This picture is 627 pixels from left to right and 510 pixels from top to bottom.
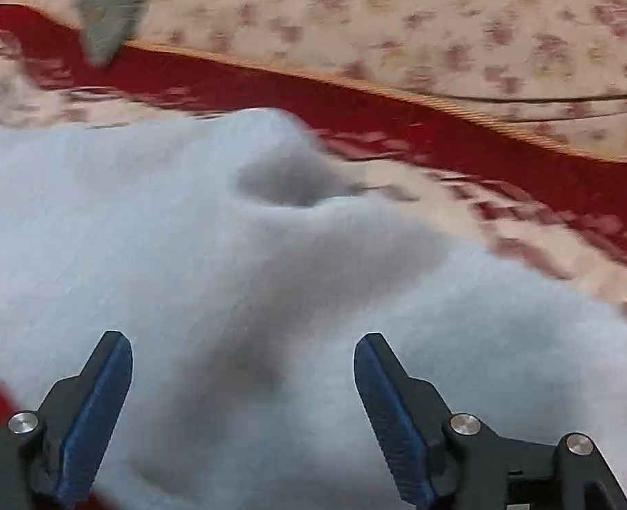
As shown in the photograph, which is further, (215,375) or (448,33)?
(448,33)

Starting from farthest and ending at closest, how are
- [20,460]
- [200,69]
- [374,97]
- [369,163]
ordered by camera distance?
[200,69]
[374,97]
[369,163]
[20,460]

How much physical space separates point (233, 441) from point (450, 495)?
0.471 feet

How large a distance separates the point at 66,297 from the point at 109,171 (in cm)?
11.2

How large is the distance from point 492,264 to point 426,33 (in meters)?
0.31

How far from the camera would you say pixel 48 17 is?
55.9 centimetres

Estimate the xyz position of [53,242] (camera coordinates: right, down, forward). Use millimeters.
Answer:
(-177, -7, 249)

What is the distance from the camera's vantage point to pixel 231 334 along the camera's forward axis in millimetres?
197

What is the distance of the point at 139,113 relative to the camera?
455mm

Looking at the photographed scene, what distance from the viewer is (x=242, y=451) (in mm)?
184

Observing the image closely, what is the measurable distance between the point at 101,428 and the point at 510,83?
0.46m

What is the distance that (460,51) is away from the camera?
40.0cm

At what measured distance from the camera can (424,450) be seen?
0.247 ft

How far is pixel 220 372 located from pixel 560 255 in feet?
0.94

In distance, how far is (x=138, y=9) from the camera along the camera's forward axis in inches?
19.67

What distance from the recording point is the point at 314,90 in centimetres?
46.4

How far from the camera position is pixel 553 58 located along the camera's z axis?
0.37 metres

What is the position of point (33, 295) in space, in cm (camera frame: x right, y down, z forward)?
(-17.7, 2.9, 22.5)

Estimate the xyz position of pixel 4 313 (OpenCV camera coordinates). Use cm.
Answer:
(-20.2, 4.3, 22.2)

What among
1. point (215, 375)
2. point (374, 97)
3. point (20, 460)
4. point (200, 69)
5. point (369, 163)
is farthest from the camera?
point (200, 69)

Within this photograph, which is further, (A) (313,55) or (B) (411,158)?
(A) (313,55)

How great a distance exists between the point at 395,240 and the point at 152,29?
505 mm
